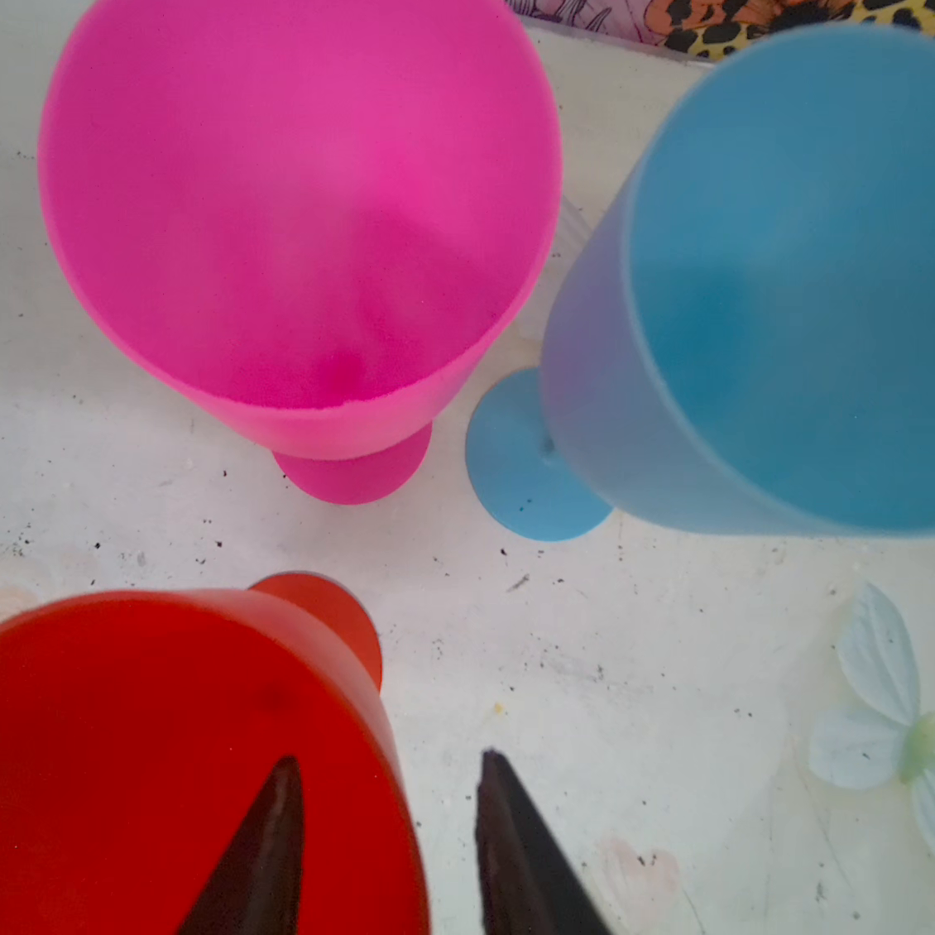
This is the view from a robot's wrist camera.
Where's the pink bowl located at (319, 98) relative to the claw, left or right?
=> The pink bowl located at (319, 98)? left.
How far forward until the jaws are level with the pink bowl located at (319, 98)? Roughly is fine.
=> 0.08 meters.
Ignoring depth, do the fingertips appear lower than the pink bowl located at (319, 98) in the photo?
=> Yes.
